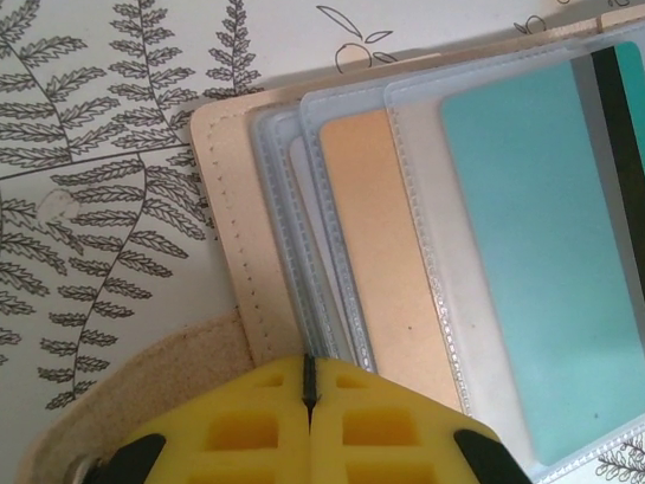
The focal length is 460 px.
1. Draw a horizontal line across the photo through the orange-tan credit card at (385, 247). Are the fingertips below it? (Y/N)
Y
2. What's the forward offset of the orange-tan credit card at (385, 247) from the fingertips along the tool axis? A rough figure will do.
1 centimetre
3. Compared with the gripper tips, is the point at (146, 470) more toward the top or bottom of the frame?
Bottom
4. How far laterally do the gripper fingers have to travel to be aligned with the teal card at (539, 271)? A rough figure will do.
Right by 5 centimetres
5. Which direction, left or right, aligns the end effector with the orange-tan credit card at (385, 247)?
Right
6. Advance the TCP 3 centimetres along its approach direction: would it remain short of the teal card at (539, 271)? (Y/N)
N
